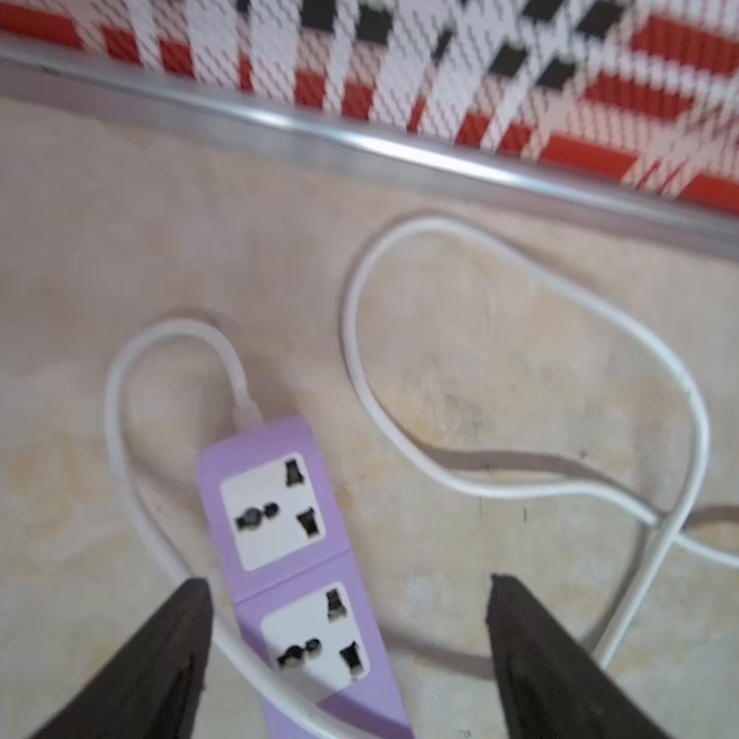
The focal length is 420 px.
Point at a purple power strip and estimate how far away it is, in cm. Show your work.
Position in the image: (318, 571)
Edges: (236, 614), (359, 574)
Apparent size = √((359 − 236)² + (614 − 574)²) = 129 px
Actual size ≈ 4.9 cm
Depth = focal length × actual size / apparent size = 420 × 4.9 / 129 = 16.0 cm
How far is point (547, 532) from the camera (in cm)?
21.7
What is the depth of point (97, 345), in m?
0.196
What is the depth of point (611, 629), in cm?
21.2
